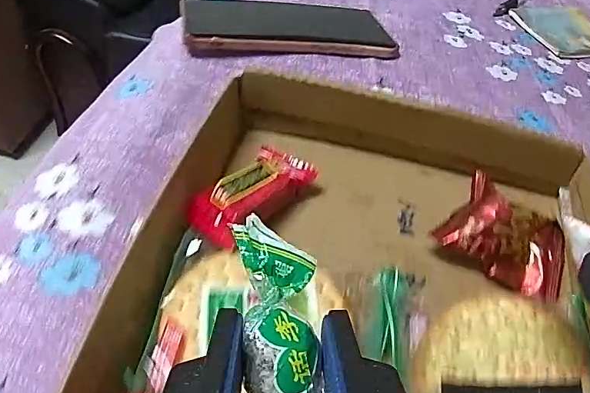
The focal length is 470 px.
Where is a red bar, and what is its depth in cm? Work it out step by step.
Position in the image: (251, 193)
Edge pixels: (234, 172), (268, 218)
Size in pixels = sqrt((268 - 234)^2 + (218 - 172)^2) = 57 px
Physical size: about 2.6 cm
Distance = focal length * physical size / size in pixels = 470 * 2.6 / 57 = 21.4 cm
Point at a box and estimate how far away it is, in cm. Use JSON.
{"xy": [410, 118], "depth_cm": 24.2}
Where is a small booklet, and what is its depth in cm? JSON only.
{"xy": [563, 31], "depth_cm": 39.1}
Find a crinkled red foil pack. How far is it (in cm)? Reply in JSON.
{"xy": [501, 238], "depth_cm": 20.0}
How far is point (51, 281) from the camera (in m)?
0.193
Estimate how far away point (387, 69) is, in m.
0.321
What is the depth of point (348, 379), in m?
0.090
